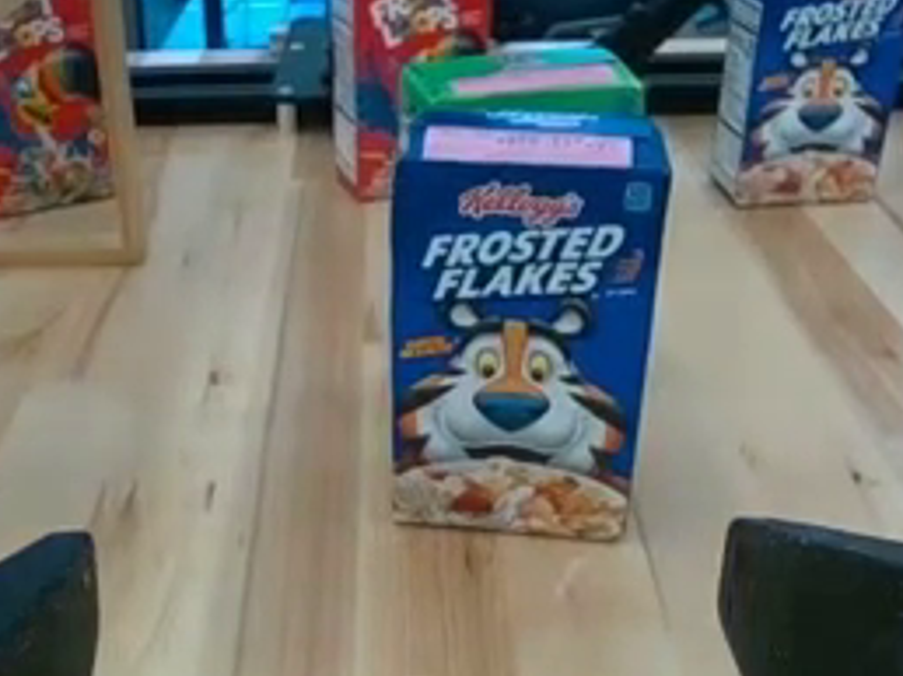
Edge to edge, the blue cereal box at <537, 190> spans 2.9 inches.
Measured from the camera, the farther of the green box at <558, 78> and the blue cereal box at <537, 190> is the green box.
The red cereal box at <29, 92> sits 23.6 inches from the camera.
